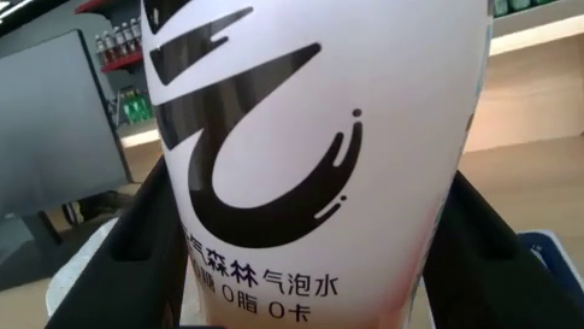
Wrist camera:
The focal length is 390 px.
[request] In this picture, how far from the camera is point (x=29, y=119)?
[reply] Estimated at 73 cm.
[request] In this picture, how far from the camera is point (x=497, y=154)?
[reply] Estimated at 59 cm.
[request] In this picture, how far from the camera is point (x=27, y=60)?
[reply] Estimated at 71 cm.
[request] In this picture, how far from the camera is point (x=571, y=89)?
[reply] Estimated at 56 cm.
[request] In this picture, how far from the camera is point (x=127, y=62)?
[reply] Estimated at 217 cm.
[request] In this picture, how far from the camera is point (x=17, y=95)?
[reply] Estimated at 72 cm.
